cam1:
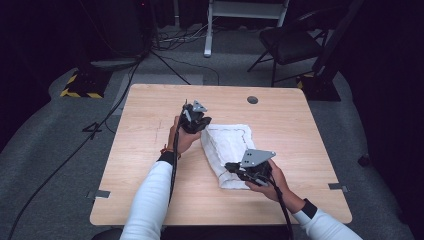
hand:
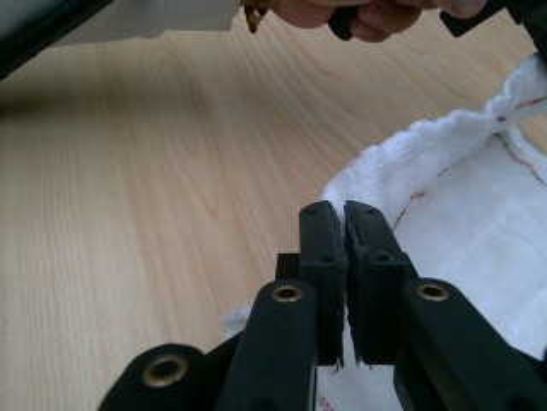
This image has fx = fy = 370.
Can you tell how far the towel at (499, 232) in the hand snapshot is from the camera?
around 21.9cm
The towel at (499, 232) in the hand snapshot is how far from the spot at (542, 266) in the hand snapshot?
around 3.0cm
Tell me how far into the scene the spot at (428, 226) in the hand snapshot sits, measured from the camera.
around 22.0cm
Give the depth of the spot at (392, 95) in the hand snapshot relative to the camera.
around 29.6cm
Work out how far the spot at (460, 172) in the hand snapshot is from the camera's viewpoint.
around 24.1cm
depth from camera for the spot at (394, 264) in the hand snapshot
around 7.5cm
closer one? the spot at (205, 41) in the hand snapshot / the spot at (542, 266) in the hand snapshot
the spot at (542, 266) in the hand snapshot
